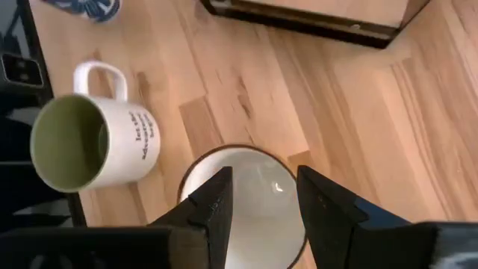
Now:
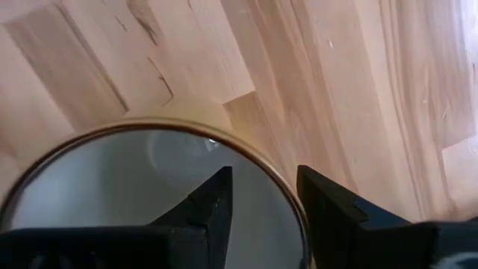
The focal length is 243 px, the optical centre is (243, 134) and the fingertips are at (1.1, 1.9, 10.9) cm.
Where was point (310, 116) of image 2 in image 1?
[349, 170]
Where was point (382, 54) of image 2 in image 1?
[410, 131]
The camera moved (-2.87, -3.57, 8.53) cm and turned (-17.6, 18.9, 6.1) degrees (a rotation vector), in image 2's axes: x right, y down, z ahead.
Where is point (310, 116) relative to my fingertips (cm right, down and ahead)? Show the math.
Match in image 1: (349, 170)
Lens distortion: small
Corrected for the turn = (349, 170) rotated by (17.6, -18.9, -6.1) degrees = (262, 88)
Shift in x = 262 - 310 = -48 px
Pixels from centre = 262 - 243 = 19 px
Depth = (focal length * move right - pixels from centre * move ahead) / shift = (243 * (-2.87) - 19 * 8.53) / (-48) = (-697.41 - 162.07) / (-48) = -859.48 / (-48) = 17.9 cm
Right of the camera = (x - centre x) * depth / focal length = (310 - 243) * 17.9 / 243 = 4.9 cm
Down from the camera = (y - centre y) * depth / focal length = (116 - 134) * 17.9 / 243 = -1.3 cm
Offset = (right, down, depth) - fingertips = (4.9, -1.3, 17.9) - (1.1, 1.9, 10.9) = (3.8, -3.2, 7.0) cm
Would closing now pinch that exact spot? no
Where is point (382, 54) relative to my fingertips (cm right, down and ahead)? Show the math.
Match in image 1: (410, 131)
Lens distortion: small
Corrected for the turn = (410, 131) rotated by (17.6, -18.9, -6.1) degrees = (312, 47)
Shift in x = 312 - 382 = -70 px
Pixels from centre = 312 - 243 = 69 px
Depth = (focal length * move right - pixels from centre * move ahead) / shift = (243 * (-2.87) - 69 * 8.53) / (-70) = (-697.41 - 588.57) / (-70) = -1285.98 / (-70) = 18.4 cm
Right of the camera = (x - centre x) * depth / focal length = (382 - 243) * 18.4 / 243 = 10.5 cm
Down from the camera = (y - centre y) * depth / focal length = (54 - 134) * 18.4 / 243 = -6.1 cm
Offset = (right, down, depth) - fingertips = (10.5, -6.1, 18.4) - (1.1, 1.9, 10.9) = (9.4, -8.0, 7.5) cm
Would closing now pinch that exact spot? no
